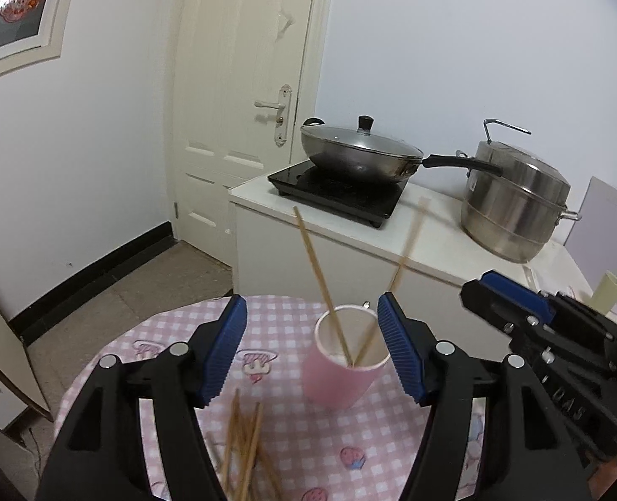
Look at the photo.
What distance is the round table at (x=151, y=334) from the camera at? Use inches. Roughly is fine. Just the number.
12
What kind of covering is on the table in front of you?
The table has a pink and white checkered cloth on it.
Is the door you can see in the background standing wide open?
No, it's closed.
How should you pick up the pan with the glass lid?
By its long handle, keeping it level
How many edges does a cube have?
Twelve
